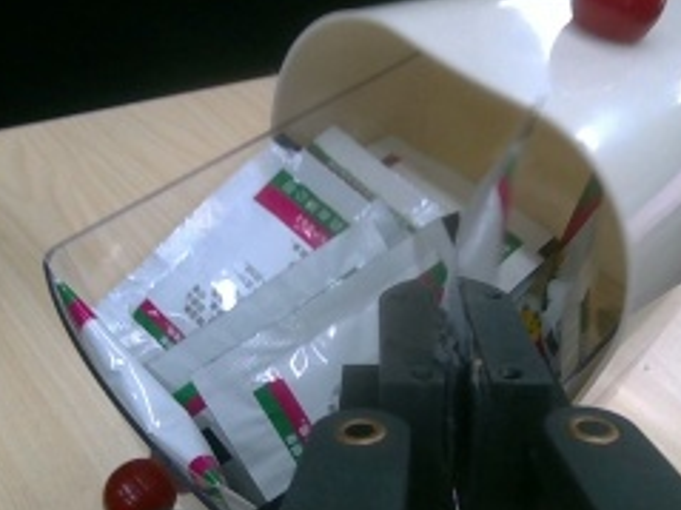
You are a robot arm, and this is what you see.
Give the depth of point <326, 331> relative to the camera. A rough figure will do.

Point <326, 331> sits about 6 inches away.

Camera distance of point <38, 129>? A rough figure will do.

Roughly 18 inches.

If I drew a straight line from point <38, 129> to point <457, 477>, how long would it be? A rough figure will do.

18 inches or so.

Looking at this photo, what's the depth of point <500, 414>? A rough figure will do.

Somewhere near 3 inches.

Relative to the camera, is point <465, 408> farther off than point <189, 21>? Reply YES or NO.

NO

